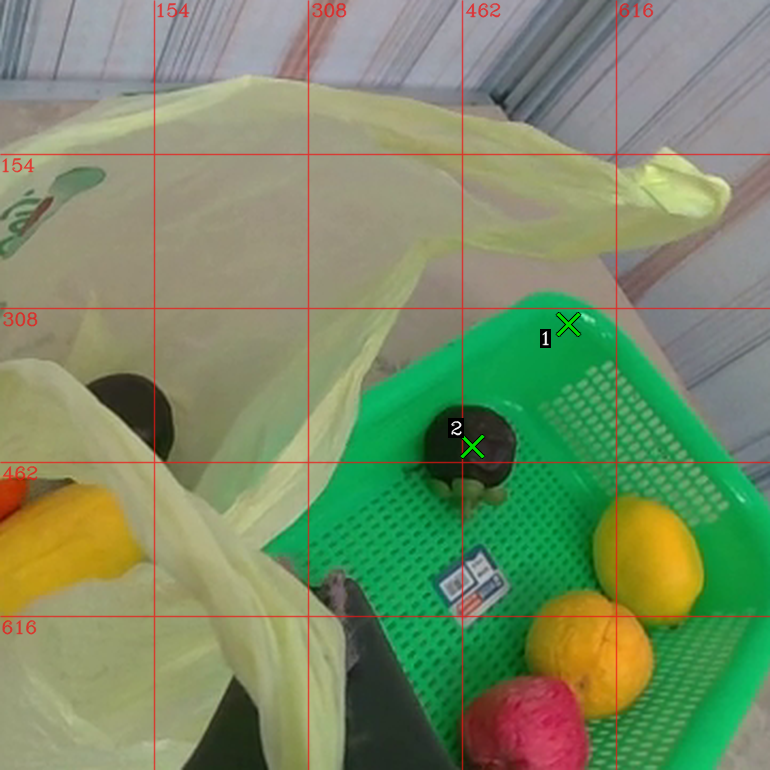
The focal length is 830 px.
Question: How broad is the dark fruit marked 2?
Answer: 6.1 cm

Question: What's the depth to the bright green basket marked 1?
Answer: 60.3 cm

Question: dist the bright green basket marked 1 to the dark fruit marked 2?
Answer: 12.7 cm

